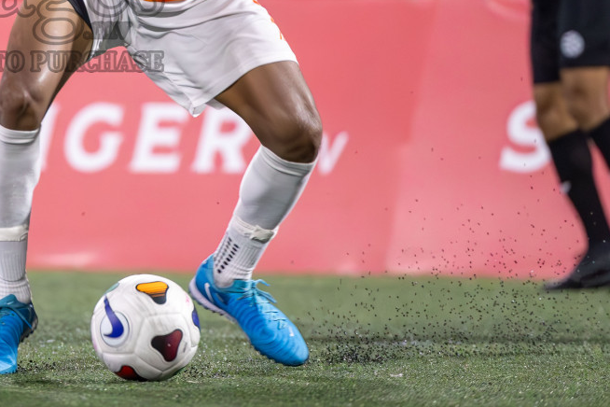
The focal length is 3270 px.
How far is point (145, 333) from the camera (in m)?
8.81
